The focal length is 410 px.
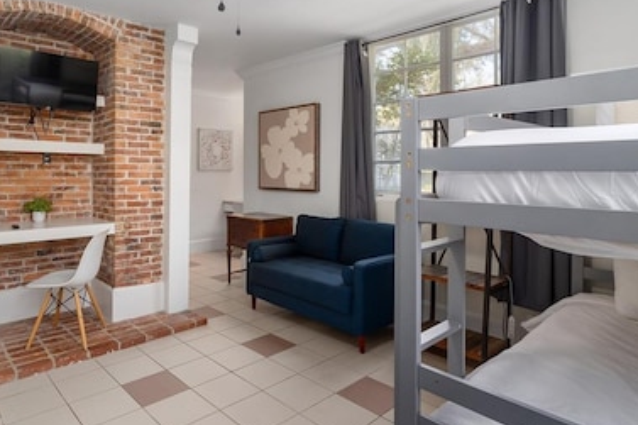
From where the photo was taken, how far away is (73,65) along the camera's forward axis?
312 cm

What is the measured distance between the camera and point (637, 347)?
81.0 inches

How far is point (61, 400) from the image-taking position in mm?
2392

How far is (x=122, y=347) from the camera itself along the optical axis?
307 cm

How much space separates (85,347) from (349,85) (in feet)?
10.6

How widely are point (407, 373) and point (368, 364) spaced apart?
1.58 m

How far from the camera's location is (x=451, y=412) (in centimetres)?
158

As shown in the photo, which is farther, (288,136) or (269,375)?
(288,136)

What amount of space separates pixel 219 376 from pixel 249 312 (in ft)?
3.98

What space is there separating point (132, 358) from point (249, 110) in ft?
11.1

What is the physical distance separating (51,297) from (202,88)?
159 inches

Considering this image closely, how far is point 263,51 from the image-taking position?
4.40 meters

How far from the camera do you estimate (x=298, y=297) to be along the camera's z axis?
139 inches

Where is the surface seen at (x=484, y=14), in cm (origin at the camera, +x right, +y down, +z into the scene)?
(129, -159, 334)

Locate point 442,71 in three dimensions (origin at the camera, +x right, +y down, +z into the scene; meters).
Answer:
(1.04, -1.24, 3.65)

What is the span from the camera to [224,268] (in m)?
5.64

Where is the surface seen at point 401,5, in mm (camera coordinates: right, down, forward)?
(633, -1656, 3245)

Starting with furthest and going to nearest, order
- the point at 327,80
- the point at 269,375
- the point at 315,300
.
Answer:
the point at 327,80 > the point at 315,300 > the point at 269,375

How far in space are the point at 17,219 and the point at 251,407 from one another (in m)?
2.53

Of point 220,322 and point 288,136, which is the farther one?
point 288,136

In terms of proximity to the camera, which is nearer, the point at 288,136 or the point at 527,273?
the point at 527,273

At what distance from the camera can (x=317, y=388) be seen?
2734mm

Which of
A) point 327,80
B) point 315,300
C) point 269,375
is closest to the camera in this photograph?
point 269,375
